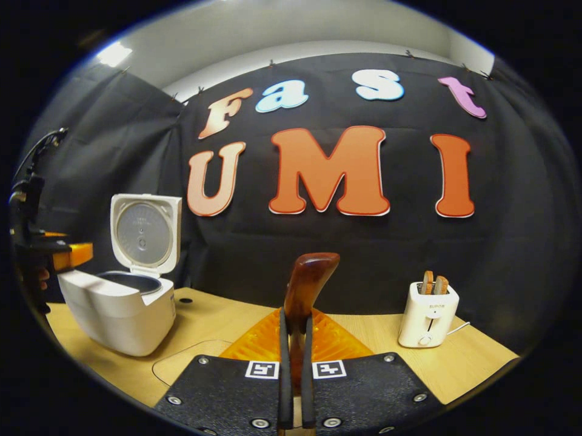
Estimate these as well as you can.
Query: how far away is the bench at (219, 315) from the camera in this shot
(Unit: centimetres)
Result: 64.8 cm
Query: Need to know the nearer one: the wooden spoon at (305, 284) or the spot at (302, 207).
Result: the wooden spoon at (305, 284)
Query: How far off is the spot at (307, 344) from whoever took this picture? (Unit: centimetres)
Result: 8.3 cm
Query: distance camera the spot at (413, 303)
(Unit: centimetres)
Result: 39.1 cm
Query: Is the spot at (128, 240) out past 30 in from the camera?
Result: no
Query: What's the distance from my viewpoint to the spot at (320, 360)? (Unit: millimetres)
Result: 69 mm
